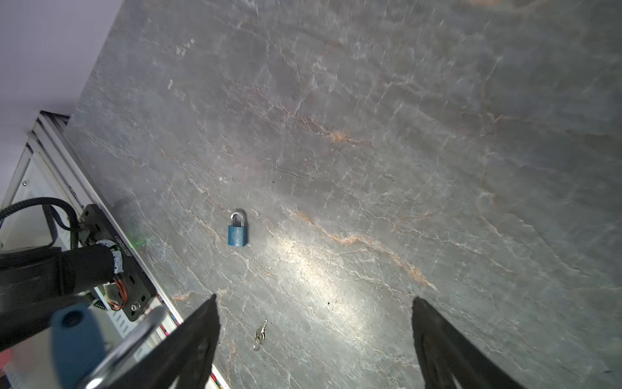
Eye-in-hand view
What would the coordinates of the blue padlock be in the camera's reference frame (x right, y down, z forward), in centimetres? (-10.1, 5.7, 28.8)
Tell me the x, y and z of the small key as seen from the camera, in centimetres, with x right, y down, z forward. (-7.4, 18.5, 29.4)
